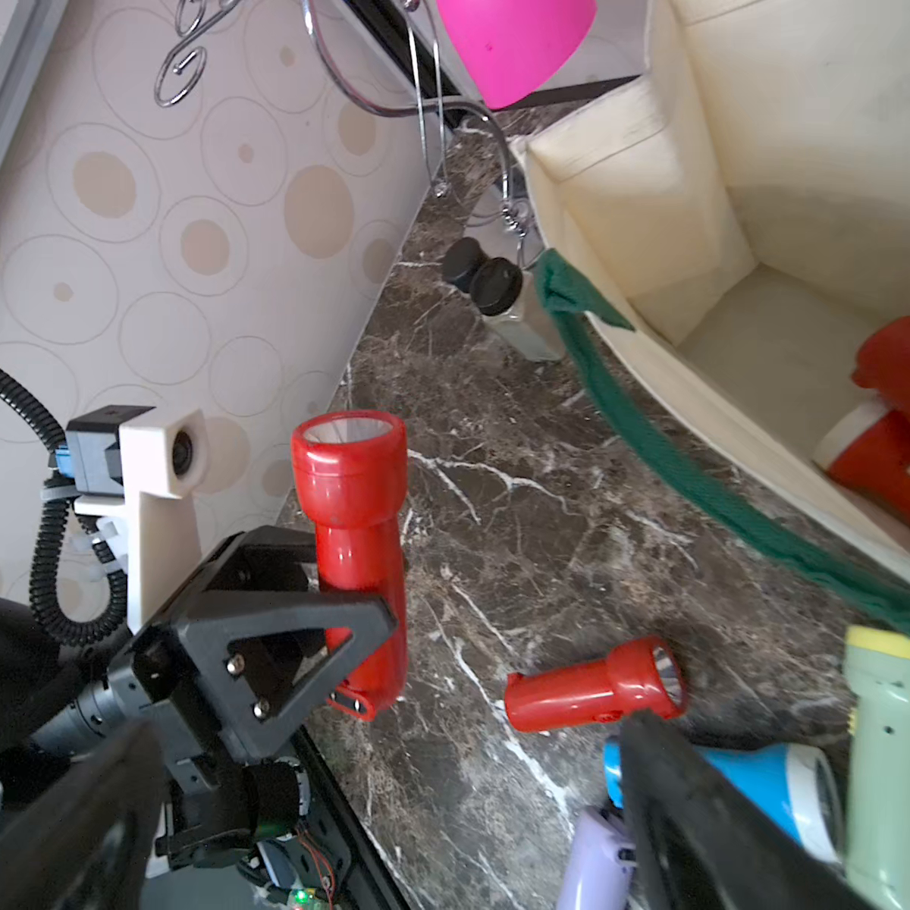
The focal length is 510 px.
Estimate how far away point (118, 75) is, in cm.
50.2
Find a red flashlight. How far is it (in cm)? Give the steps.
Pixel: (592, 693)
Opposite edges: (505, 693), (680, 675)
Apparent span = √((680 - 505)² + (693 - 675)²) = 176 px
Real span ≈ 12.1 cm
Depth = focal length × real span / apparent span = 510 × 12.1 / 176 = 35.1 cm
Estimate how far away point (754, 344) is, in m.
0.353
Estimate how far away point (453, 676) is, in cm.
45.7
